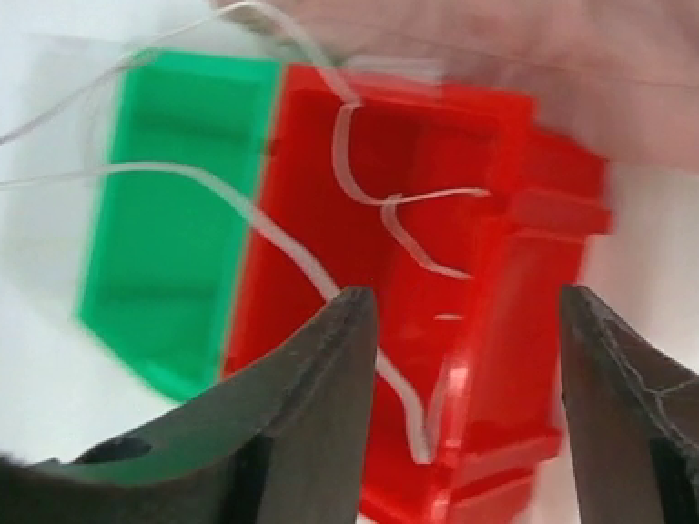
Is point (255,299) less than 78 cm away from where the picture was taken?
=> Yes
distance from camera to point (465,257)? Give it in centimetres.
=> 34.1
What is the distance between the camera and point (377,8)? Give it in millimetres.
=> 335
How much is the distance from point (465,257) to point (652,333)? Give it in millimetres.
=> 90
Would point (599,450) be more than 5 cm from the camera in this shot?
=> Yes
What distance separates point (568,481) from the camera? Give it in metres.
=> 0.305
